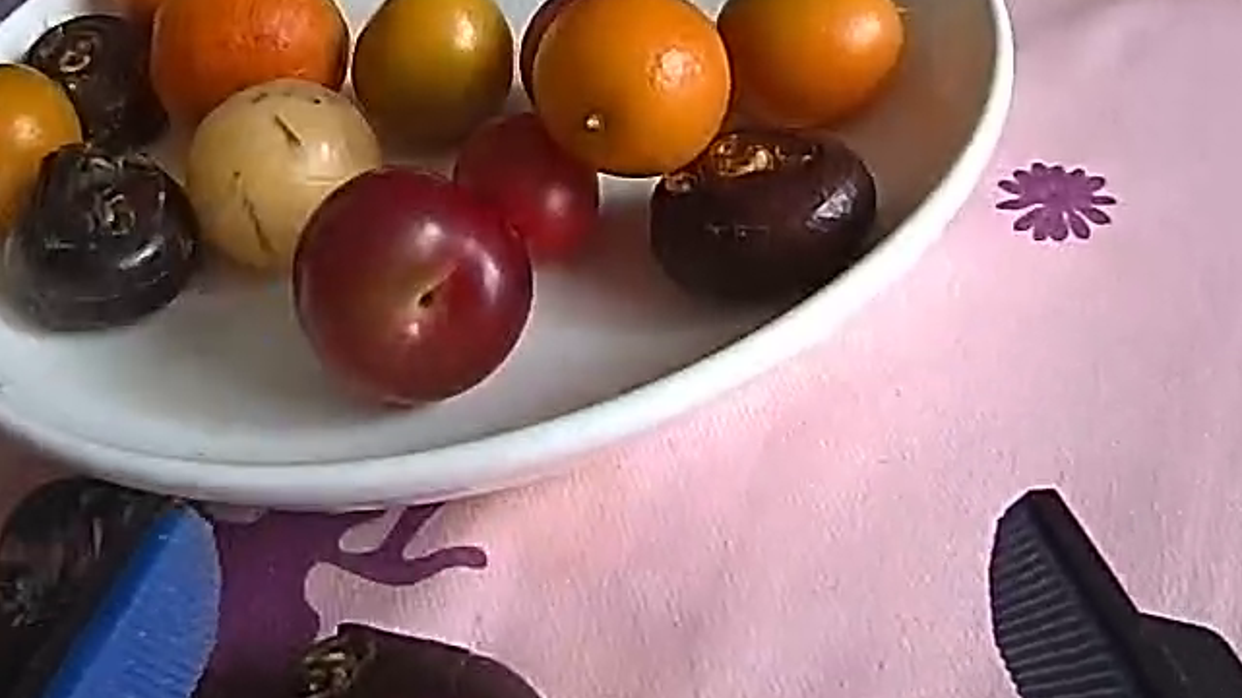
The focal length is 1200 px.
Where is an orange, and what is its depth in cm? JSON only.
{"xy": [626, 68], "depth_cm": 20.6}
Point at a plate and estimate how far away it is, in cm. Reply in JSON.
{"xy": [208, 400], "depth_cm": 21.8}
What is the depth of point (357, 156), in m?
0.24
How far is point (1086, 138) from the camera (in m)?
0.26
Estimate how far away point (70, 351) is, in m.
0.23
